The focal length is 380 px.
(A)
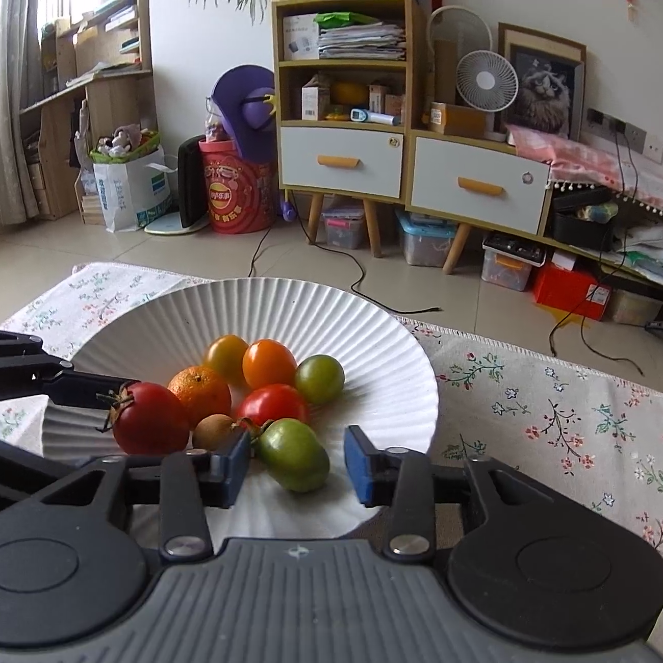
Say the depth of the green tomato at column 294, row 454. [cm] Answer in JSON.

{"answer_cm": 13.5}

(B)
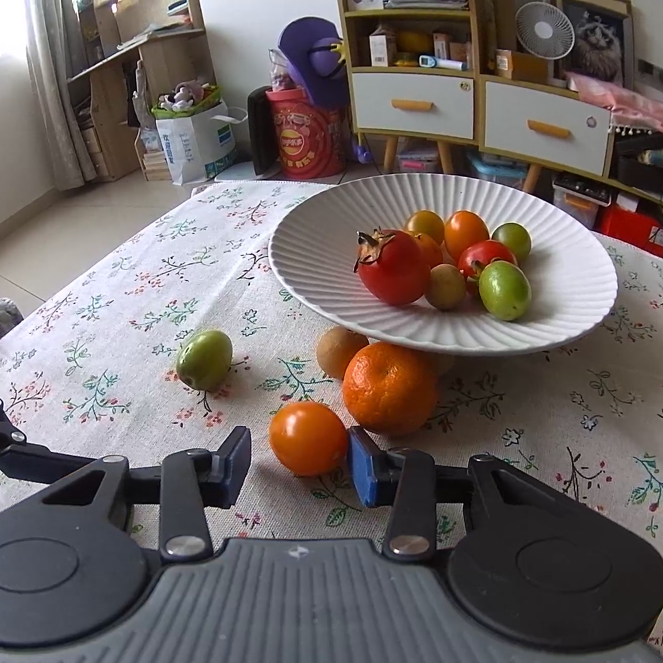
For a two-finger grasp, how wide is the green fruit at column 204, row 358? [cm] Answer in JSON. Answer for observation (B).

{"answer_cm": 2.7}

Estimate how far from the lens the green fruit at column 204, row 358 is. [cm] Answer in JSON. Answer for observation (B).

{"answer_cm": 18.8}

